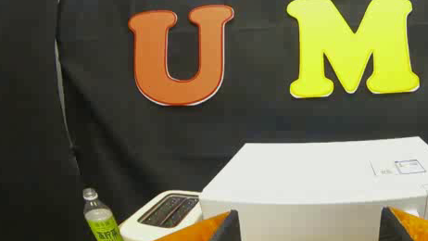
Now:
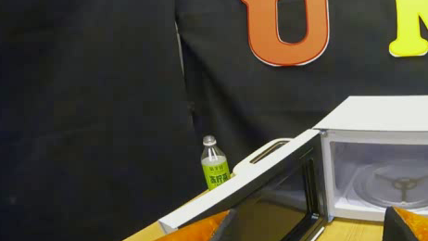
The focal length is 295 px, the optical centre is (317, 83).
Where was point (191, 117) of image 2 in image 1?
[75, 158]
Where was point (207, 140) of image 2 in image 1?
[87, 193]
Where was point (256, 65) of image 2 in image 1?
[142, 103]
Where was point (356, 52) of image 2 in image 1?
[253, 92]
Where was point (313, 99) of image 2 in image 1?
[206, 144]
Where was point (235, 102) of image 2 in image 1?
[120, 145]
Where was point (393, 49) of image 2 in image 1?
[294, 90]
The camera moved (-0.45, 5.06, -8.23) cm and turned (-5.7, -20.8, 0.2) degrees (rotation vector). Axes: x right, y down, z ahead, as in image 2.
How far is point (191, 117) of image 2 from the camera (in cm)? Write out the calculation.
In image 1: (75, 158)
Lens distortion: too large to triangulate
Depth by eye: about 96.8 cm
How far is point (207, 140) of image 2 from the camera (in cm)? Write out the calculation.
In image 1: (87, 193)
Lens distortion: too large to triangulate
Depth by eye: about 61.2 cm
